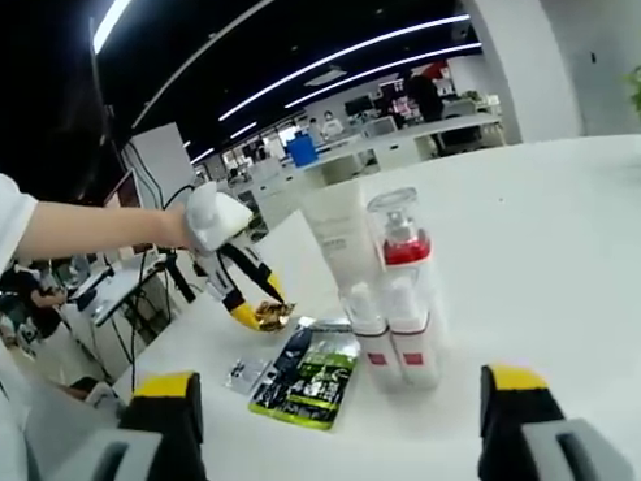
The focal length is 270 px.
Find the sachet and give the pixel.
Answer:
(310, 384)

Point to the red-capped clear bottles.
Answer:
(394, 299)

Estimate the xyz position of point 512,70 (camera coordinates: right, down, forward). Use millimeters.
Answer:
(1671, -1559, 1629)

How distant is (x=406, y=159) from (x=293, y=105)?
3815mm

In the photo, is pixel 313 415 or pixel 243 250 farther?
pixel 243 250

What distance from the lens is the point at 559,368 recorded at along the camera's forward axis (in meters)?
0.149

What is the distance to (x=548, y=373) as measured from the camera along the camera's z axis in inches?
6.03

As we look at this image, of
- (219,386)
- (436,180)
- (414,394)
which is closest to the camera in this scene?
(414,394)

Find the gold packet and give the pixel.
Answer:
(272,315)

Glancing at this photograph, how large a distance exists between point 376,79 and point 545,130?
3.876m

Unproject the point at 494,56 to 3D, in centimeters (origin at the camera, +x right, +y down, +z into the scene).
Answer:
(157.2, -175.8, 172.4)

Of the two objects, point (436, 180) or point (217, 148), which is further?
point (217, 148)

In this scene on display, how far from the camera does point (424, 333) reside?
0.180 m

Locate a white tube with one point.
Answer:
(340,234)

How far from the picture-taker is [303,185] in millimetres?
2839

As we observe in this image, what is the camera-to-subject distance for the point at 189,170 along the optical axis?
13.348 ft

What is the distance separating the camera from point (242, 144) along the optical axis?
16.982 feet

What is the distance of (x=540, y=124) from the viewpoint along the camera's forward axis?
1.749 metres

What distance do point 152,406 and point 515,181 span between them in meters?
0.743

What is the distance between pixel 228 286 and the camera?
34.6 cm

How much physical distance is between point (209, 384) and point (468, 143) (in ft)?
10.018
